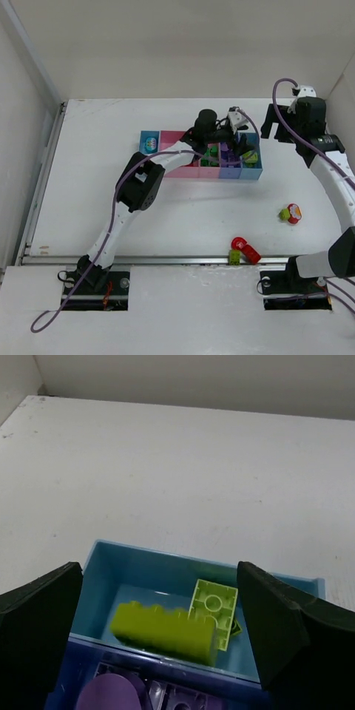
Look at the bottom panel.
> Relative to my fingertips, how far to the side is the light blue end bin at column 145, row 577?
Roughly 1.4 centimeters left for the light blue end bin at column 145, row 577.
> How far must the jaws travel forward to reach the level of the light blue end bin at column 145, row 577?
Roughly 4.9 centimeters.
